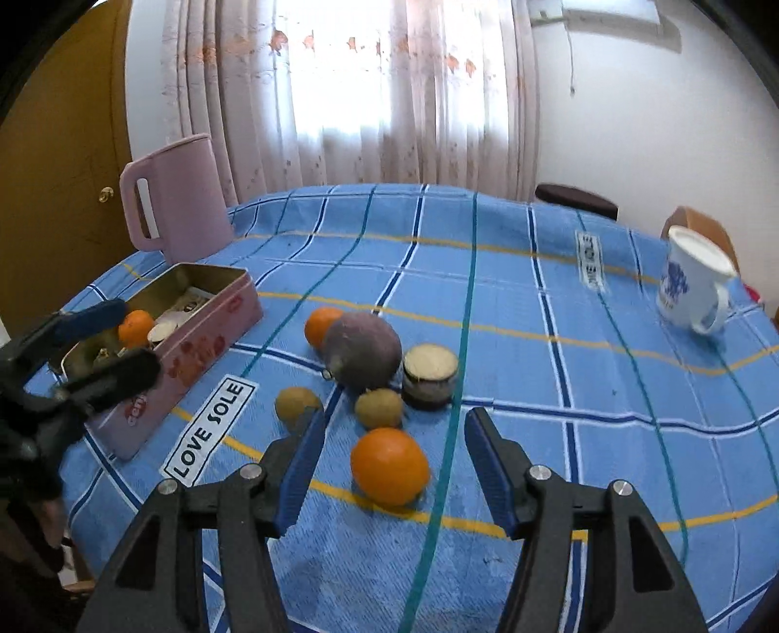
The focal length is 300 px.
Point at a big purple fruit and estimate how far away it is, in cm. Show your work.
Location: (363, 351)
Endpoints: (324, 336), (399, 368)
Span in the image = √((399 − 324)² + (368 − 336)²) = 82 px
Actual span ≈ 4.9 cm
Distance from the camera = focal length × actual span ÷ span in the image = 300 × 4.9 ÷ 82 = 17.9 cm
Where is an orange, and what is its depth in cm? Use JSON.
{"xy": [135, 327], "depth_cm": 21.9}
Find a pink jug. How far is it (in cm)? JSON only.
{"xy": [176, 200], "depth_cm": 34.9}
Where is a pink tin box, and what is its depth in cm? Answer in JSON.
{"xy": [195, 341], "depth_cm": 19.8}
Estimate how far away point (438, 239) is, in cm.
36.8
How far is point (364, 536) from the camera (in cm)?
11.9
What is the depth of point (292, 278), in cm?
31.9
